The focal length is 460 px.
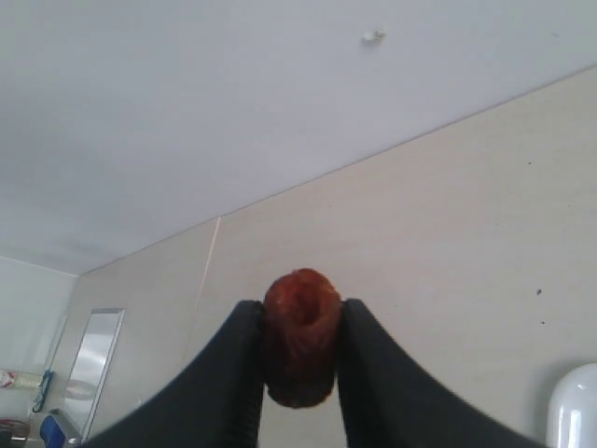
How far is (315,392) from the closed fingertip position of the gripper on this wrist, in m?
0.019

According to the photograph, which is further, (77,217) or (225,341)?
(77,217)

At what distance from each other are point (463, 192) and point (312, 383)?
309mm

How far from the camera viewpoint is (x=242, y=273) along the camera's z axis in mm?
658

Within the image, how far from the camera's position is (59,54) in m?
0.434

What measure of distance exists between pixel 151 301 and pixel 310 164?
0.572 meters

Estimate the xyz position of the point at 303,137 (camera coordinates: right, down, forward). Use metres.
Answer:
(0.007, -0.073, 0.492)

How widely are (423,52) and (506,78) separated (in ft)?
0.224

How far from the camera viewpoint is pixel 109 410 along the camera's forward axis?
0.931 metres

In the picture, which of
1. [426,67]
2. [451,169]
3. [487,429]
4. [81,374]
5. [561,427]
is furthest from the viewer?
[81,374]

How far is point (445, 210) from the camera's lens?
38.6cm

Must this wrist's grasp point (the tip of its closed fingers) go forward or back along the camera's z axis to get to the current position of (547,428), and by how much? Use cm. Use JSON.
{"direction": "forward", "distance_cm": 13.8}

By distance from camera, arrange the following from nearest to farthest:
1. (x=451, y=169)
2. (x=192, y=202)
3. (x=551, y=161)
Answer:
(x=551, y=161), (x=451, y=169), (x=192, y=202)

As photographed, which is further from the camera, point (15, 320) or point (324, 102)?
point (15, 320)

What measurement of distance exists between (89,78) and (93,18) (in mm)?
105

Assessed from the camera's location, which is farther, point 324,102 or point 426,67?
point 324,102

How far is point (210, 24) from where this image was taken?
1.171 ft

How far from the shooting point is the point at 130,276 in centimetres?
116.4

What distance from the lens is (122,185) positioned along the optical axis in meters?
0.746

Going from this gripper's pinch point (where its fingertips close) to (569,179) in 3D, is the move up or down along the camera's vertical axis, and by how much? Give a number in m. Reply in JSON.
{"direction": "up", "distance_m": 0.051}

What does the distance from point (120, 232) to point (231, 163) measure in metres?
0.558

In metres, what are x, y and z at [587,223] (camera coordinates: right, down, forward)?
(0.180, 0.011, 0.288)

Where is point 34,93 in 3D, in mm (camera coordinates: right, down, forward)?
(-293, -124, 518)

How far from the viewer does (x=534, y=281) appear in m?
0.302

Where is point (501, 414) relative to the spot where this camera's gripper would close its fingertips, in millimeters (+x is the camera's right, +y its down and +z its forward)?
(126, 97, 169)

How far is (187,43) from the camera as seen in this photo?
38.3 centimetres

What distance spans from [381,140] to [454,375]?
9.26 inches
